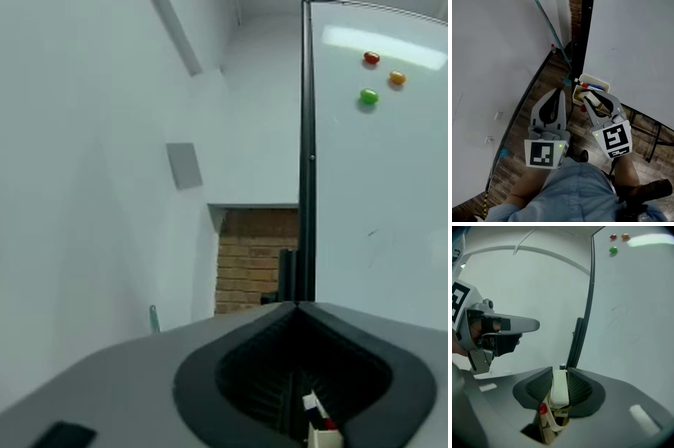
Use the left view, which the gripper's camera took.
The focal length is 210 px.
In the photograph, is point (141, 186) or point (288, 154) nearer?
point (141, 186)

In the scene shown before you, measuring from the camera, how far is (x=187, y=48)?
92.1cm

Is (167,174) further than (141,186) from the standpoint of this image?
Yes

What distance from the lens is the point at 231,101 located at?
1.173 meters

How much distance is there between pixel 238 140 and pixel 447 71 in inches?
38.35

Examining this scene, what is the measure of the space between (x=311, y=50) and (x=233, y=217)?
0.916 metres

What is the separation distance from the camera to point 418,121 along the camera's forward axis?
0.196m

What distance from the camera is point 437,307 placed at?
0.511 feet

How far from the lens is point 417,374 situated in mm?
35

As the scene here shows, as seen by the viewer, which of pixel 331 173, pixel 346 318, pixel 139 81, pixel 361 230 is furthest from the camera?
pixel 139 81

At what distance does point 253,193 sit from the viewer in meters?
1.011

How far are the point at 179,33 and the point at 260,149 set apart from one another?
2.328ft

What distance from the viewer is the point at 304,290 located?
203 millimetres

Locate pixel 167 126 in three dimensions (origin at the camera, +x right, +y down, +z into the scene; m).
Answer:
(-0.275, -0.435, 0.959)

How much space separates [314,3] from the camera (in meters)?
0.303

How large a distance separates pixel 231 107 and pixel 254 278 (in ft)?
3.134

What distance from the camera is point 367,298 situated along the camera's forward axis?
185 mm

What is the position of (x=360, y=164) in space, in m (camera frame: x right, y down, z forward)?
(0.158, -0.070, 0.213)

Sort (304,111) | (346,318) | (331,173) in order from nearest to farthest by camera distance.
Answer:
(346,318) < (331,173) < (304,111)

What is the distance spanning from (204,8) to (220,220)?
1.230 m

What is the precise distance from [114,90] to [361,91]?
30.12 inches

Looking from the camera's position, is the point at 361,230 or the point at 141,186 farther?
the point at 141,186

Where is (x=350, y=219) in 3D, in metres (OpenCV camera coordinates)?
(0.135, -0.003, 0.206)
